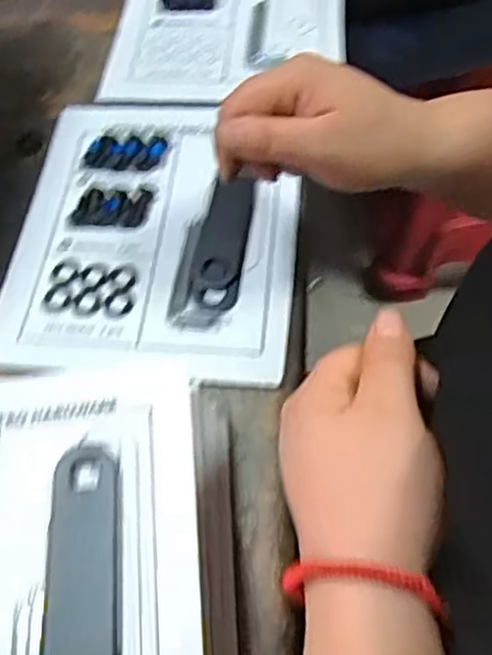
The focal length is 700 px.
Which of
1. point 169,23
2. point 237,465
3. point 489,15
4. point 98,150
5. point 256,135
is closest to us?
point 256,135

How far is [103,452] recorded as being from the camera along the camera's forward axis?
0.34 meters

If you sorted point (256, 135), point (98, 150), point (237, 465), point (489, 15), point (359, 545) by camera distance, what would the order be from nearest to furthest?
point (359, 545) < point (256, 135) < point (237, 465) < point (98, 150) < point (489, 15)

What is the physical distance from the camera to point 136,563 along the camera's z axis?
324 mm

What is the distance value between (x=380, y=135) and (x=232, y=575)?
0.23 m

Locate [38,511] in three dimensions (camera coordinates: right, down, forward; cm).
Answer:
(-9.6, 8.4, 33.3)

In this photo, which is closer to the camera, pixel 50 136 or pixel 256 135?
pixel 256 135

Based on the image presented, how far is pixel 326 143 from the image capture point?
341 mm

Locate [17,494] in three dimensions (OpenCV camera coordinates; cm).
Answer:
(-10.9, 7.8, 33.9)

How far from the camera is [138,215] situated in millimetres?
480

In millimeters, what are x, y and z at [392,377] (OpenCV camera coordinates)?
(57, 19, 279)

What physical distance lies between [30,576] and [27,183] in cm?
30.4

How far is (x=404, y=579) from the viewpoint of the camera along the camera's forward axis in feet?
0.79

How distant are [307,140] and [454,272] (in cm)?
94.6

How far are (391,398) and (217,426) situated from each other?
0.495 ft

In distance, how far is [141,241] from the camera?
0.47 metres

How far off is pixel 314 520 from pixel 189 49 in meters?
0.44

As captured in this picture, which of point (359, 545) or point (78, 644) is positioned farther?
point (78, 644)

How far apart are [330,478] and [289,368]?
0.538 feet

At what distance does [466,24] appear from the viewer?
2.452ft

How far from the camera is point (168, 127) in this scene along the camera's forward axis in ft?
1.70

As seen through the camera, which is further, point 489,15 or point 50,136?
point 489,15

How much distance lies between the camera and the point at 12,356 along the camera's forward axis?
0.43 m
